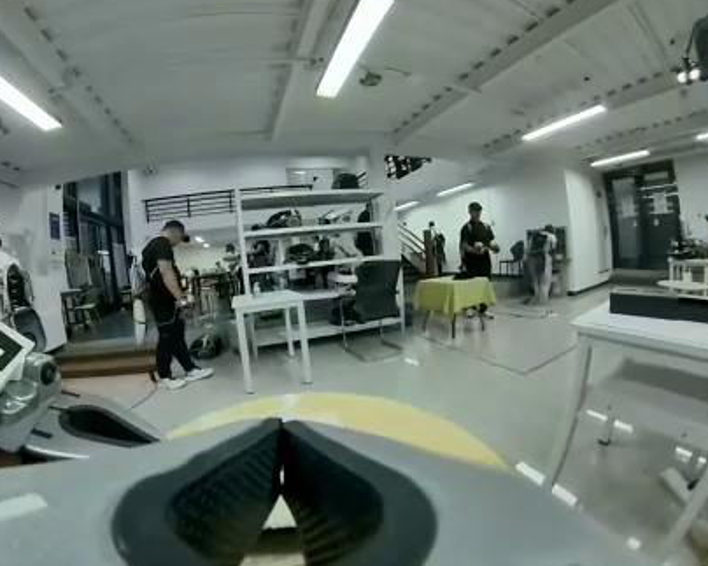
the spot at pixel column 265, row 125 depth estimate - 3.04 metres.
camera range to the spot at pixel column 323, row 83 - 1.97 metres.
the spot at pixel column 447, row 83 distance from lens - 2.47 metres.
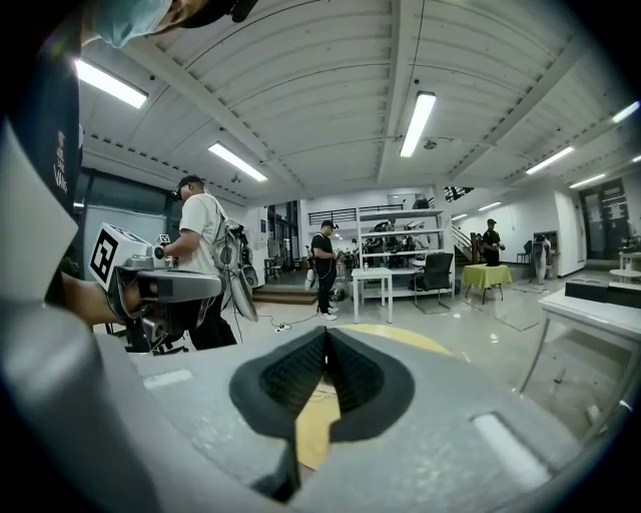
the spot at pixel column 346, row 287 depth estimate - 3.71 metres.
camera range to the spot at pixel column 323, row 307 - 2.54 metres.
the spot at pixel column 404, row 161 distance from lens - 2.65 metres.
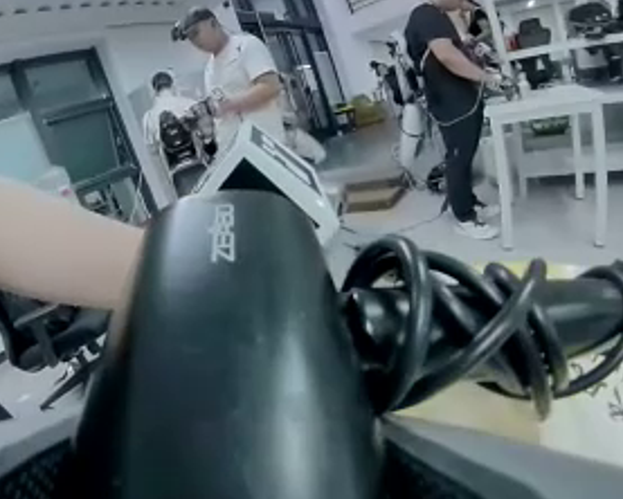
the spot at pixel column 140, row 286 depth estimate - 0.09 metres.
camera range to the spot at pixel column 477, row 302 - 0.12 metres.
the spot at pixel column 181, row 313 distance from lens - 0.08 metres.
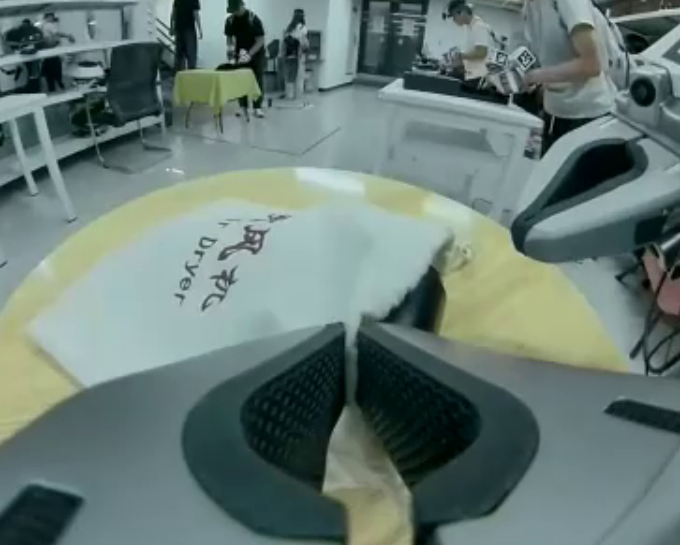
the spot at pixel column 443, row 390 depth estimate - 0.08 metres.
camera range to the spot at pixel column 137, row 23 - 1.87 metres.
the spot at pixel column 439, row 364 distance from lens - 0.08 metres.
